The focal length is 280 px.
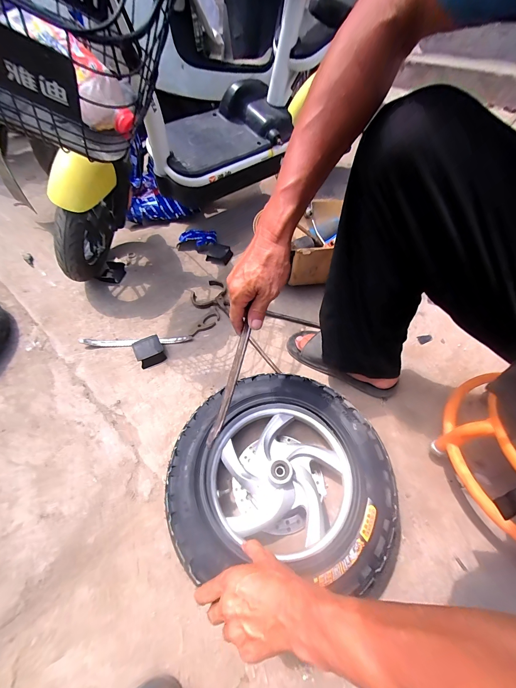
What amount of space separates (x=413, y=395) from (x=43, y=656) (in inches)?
31.98

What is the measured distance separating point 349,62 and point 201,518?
0.600 meters

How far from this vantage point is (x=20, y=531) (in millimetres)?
512

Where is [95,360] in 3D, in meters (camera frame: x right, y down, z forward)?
(-0.421, 0.043, 0.729)

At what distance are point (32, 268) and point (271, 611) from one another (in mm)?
1153

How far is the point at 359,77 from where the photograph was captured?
0.287m

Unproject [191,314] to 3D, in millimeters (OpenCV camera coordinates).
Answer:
(-194, -87, 817)

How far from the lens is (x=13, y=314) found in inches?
33.31

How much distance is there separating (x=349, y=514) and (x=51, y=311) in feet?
3.090

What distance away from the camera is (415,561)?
1.581ft

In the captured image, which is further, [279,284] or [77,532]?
[77,532]

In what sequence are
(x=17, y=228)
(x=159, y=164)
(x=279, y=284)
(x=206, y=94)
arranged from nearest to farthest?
(x=279, y=284) → (x=159, y=164) → (x=17, y=228) → (x=206, y=94)

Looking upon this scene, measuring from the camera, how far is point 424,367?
2.346 ft

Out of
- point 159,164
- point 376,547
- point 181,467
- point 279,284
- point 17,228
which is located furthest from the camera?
point 17,228

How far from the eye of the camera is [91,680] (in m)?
0.407

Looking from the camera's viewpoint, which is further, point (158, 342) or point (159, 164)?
point (159, 164)

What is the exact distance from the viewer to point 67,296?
873 mm

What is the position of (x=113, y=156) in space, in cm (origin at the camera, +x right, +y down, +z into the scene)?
(-24.8, -32.2, 48.2)

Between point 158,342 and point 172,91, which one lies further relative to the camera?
point 172,91

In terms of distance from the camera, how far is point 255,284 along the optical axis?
0.363m

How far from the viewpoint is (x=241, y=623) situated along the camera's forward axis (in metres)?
0.315

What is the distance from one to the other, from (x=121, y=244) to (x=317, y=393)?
0.916 metres

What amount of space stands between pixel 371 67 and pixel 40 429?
831 mm
